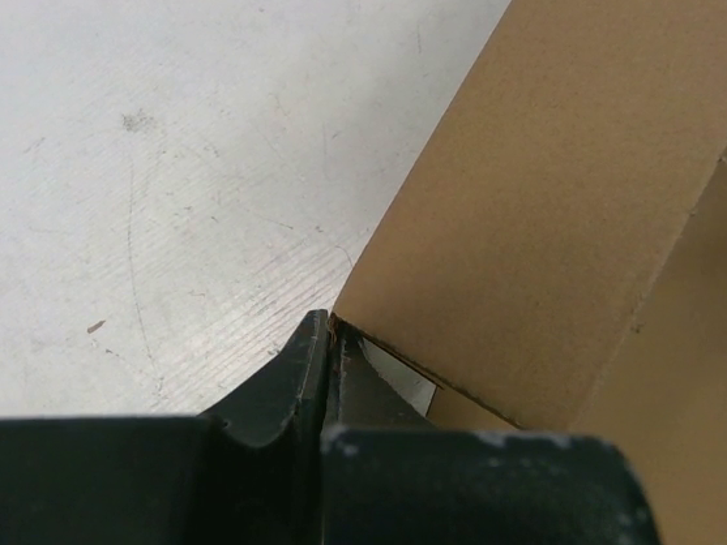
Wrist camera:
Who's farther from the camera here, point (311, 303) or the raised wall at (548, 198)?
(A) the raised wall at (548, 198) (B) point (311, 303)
B
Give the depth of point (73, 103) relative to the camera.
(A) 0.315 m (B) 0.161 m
A
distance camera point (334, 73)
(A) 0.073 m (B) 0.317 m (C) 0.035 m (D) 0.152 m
B
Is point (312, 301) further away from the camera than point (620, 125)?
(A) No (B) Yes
B
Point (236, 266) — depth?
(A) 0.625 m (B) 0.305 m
B
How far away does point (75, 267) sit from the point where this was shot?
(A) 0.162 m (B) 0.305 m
B
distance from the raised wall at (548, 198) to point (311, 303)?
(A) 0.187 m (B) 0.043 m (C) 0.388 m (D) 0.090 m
A
